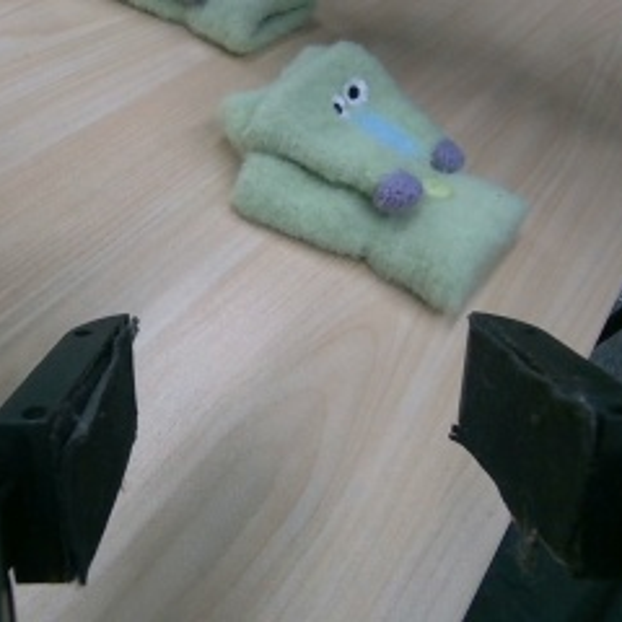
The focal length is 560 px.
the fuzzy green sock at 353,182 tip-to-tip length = 3.9 inches.
